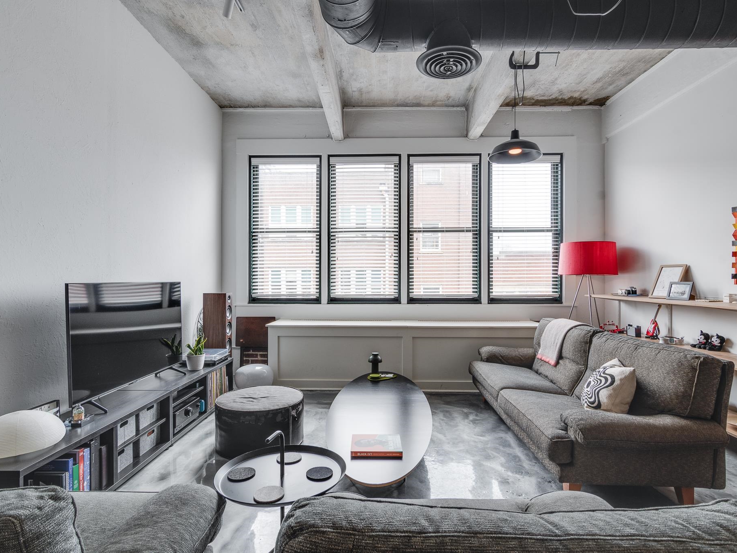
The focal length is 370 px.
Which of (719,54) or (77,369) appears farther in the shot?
(719,54)

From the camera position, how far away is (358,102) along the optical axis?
4541 millimetres

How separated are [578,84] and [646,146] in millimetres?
962

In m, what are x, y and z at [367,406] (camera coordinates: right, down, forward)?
(-0.01, 0.88, 2.53)

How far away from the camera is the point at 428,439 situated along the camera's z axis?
2.06 meters

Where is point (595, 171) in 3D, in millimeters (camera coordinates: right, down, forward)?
(2824, -1301, 4599)

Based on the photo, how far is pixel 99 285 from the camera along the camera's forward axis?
92.6 inches

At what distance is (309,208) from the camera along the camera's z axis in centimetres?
473

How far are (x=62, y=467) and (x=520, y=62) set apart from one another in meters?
4.39

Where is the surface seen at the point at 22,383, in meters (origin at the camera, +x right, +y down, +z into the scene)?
(-1.94, 0.60, 2.11)

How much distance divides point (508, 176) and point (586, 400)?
3051 mm

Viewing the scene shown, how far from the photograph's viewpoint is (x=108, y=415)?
2.24 meters

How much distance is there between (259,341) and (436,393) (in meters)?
2.21

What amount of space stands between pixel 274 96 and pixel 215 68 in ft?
2.50

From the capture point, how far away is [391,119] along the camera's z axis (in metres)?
4.67

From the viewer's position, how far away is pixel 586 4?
2.11 meters

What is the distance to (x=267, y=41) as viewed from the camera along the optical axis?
3308 mm

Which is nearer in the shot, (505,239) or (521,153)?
(521,153)

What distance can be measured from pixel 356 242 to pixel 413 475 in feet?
9.57

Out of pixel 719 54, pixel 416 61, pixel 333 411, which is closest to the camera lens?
pixel 416 61

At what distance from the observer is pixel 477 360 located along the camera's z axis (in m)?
4.09

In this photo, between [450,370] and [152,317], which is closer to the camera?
[152,317]

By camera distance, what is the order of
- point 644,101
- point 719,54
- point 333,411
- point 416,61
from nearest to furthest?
point 416,61 → point 333,411 → point 719,54 → point 644,101
